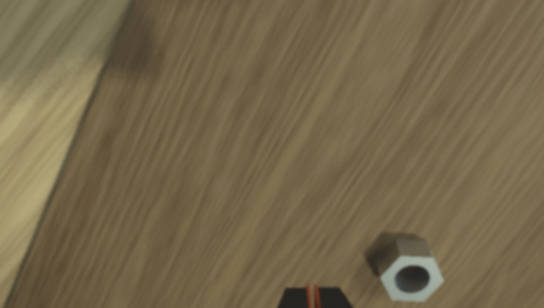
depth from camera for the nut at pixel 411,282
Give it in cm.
around 26cm
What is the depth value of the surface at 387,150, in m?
around 0.24m
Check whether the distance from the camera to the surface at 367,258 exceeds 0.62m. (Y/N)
N
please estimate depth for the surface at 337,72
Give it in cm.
around 22cm
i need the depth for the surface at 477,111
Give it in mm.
around 233mm
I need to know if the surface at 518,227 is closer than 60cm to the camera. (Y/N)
Y
